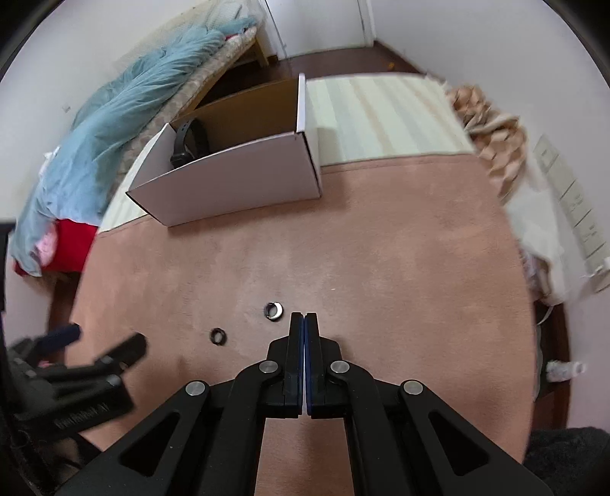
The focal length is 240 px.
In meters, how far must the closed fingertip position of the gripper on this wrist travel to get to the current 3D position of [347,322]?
0.036

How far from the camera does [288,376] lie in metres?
0.072

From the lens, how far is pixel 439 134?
0.205m

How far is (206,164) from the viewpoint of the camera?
0.522 ft

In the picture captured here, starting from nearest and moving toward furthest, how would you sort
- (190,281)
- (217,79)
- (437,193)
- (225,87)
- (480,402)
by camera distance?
(480,402) → (437,193) → (190,281) → (217,79) → (225,87)

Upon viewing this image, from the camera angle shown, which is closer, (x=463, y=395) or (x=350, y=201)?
(x=463, y=395)

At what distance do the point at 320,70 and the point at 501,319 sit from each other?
189.0 cm

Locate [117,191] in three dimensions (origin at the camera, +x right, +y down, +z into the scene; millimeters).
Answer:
(-361, -133, 338)

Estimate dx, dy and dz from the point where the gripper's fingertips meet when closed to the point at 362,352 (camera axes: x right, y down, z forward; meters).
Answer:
(0.037, 0.024, 0.011)

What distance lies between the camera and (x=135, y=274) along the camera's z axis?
0.223 meters

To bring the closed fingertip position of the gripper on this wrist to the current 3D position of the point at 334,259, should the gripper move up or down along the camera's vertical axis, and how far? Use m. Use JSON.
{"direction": "up", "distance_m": 0.036}

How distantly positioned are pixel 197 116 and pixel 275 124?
9.7 centimetres

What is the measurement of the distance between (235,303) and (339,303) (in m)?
0.080

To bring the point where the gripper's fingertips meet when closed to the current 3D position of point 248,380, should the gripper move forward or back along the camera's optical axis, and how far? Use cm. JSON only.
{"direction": "back", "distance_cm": 6.3}

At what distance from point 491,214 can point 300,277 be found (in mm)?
175

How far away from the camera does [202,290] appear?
190mm

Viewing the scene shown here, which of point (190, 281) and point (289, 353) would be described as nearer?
point (289, 353)

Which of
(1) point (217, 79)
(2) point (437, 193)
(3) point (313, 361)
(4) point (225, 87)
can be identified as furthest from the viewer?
(4) point (225, 87)

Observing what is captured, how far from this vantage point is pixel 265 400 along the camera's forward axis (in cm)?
6.3

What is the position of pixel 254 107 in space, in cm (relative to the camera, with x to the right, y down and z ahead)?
(-5.5, -17.3, 22.3)

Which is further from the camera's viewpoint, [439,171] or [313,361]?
[439,171]

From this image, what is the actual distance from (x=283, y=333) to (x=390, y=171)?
0.167 meters

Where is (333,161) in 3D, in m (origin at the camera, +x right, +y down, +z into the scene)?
(0.030, -0.097, 0.217)

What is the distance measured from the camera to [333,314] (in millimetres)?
156

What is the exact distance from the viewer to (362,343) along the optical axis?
0.143 meters

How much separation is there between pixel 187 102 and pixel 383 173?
2.505 feet

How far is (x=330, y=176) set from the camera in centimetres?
20.9
